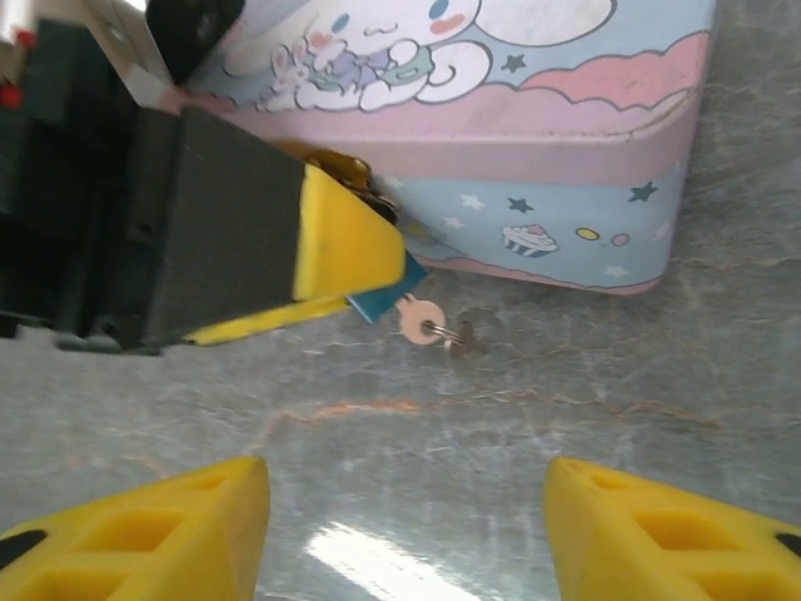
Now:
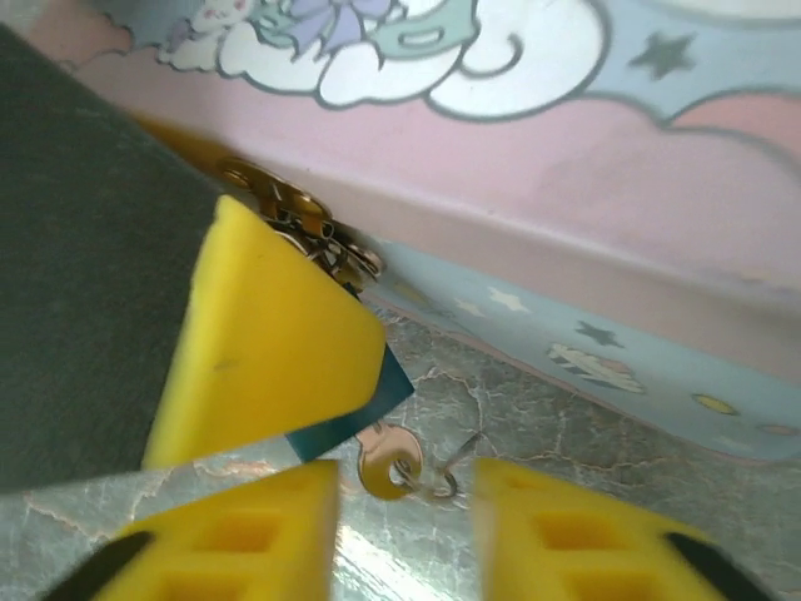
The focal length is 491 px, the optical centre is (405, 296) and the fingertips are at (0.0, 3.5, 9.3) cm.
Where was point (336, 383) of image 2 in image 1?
[379, 266]
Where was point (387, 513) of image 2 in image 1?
[445, 417]
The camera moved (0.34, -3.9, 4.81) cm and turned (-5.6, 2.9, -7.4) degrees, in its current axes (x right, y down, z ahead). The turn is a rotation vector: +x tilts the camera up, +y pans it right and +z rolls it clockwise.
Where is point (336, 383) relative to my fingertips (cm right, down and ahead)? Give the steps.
Same point in image 1: (379, 266)
Lens distortion: small
Corrected for the turn = (379, 266) rotated by (5.6, -2.9, 7.4) degrees = (361, 213)
Disparity in y = 213 - 383 = -170 px
Pixels from centre = 213 - 296 = -83 px
Depth = (focal length * move down - pixels from centre * move ahead) / disparity = (491 * (-3.9) - (-83) * 4.81) / (-170) = (-1914.9 - (-399.23)) / (-170) = -1515.67 / (-170) = 8.9 cm
Right of the camera = (x - centre x) * depth / focal length = (336 - 405) * 8.9 / 491 = -1.3 cm
Down from the camera = (y - centre y) * depth / focal length = (383 - 296) * 8.9 / 491 = 1.6 cm
From the fingertips = (right, down, depth) - fingertips = (-1.3, 1.6, 8.9) - (0.0, 3.5, 9.3) = (-1.3, -1.9, -0.4) cm
Between the fingers? no
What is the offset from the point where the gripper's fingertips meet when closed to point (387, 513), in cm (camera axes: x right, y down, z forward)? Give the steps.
Same point in image 1: (445, 417)
Lens distortion: small
Corrected for the turn = (445, 417) rotated by (5.6, -2.9, 7.4) degrees = (407, 370)
Disparity in y = 370 - 513 = -143 px
Pixels from centre = 370 - 296 = 74 px
Depth = (focal length * move down - pixels from centre * move ahead) / disparity = (491 * (-3.9) - 74 * 4.81) / (-143) = (-1914.9 - 355.94) / (-143) = -2270.84 / (-143) = 15.9 cm
Right of the camera = (x - centre x) * depth / focal length = (387 - 405) * 15.9 / 491 = -0.6 cm
Down from the camera = (y - centre y) * depth / focal length = (513 - 296) * 15.9 / 491 = 7.0 cm
From the fingertips = (right, down, depth) - fingertips = (-0.6, 7.0, 15.9) - (0.0, 3.5, 9.3) = (-0.6, 3.5, 6.6) cm
Between the fingers? no
